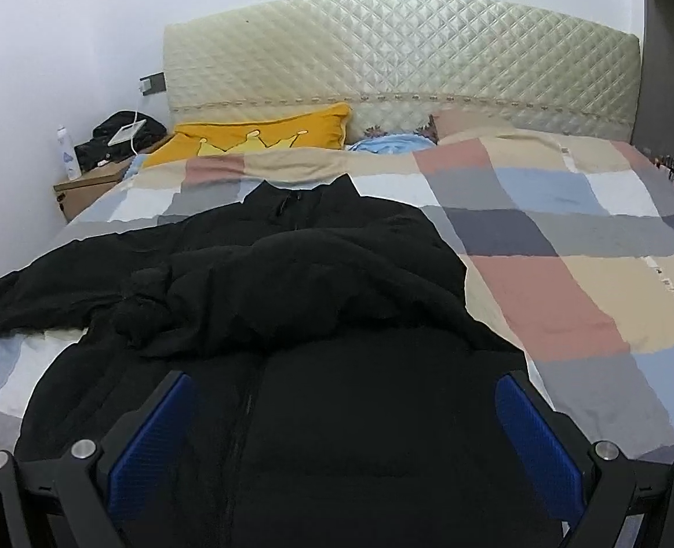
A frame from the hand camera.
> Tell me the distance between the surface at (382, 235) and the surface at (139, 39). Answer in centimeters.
145.9 centimeters.
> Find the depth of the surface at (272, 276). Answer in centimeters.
36.7 centimeters.
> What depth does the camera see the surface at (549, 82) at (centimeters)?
89.3 centimeters.
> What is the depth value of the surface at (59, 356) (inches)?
14.1 inches.
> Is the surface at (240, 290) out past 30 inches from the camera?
Nope.
